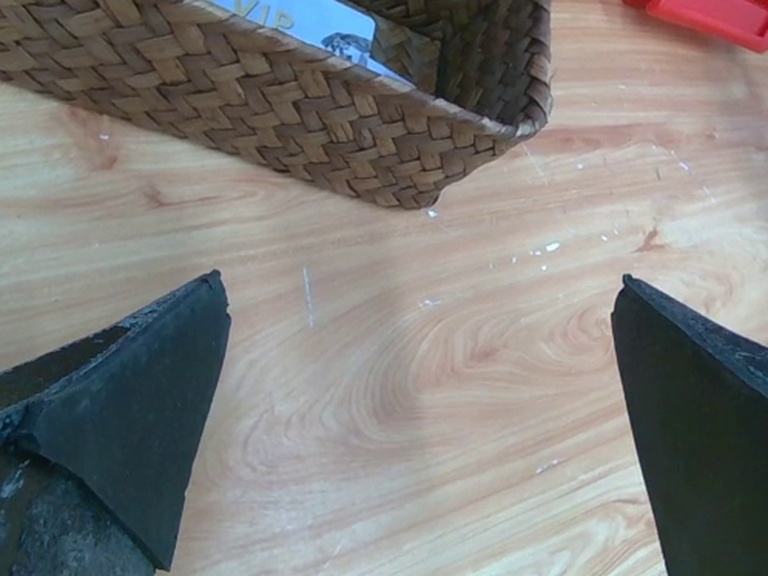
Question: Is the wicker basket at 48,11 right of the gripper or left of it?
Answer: Left

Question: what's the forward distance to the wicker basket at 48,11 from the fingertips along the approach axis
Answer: ~74mm

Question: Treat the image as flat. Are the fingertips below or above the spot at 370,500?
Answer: Above

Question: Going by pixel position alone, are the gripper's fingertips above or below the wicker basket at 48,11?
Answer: Below

